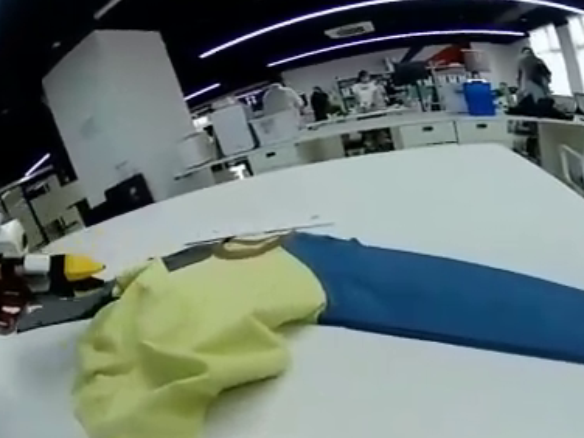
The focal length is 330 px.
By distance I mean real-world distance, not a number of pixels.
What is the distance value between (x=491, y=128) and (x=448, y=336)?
86.39 inches

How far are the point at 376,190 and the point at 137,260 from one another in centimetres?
48.6

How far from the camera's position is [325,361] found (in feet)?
0.719

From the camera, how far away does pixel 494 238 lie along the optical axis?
1.094ft

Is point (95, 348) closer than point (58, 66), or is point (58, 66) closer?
point (95, 348)

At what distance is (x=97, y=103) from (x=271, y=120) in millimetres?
1638

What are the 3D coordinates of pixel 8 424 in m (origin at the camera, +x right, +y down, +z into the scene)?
(-0.289, 0.195, 0.189)

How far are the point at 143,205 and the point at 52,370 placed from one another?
2543mm

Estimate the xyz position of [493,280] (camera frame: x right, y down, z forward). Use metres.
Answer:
(0.186, 0.043, 0.257)

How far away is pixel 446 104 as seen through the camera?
8.220ft

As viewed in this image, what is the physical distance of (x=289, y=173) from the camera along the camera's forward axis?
1021mm

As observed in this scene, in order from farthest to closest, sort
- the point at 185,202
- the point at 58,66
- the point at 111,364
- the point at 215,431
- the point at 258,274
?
the point at 58,66, the point at 185,202, the point at 258,274, the point at 111,364, the point at 215,431

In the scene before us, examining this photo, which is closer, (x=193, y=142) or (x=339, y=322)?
(x=339, y=322)

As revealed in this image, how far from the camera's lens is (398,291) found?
27.8cm

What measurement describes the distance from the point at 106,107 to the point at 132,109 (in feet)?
0.809

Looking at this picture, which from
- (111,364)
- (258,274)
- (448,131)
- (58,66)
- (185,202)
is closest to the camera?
(111,364)

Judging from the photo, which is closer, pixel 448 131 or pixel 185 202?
pixel 185 202

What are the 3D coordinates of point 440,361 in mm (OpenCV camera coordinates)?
(104, 88, 190)

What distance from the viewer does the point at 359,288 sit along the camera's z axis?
0.970 feet

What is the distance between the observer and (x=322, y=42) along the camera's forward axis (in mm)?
5613

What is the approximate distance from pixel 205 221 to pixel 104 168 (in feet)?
8.350

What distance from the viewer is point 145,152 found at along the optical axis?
2.696m

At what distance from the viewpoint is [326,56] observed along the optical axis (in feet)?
19.161
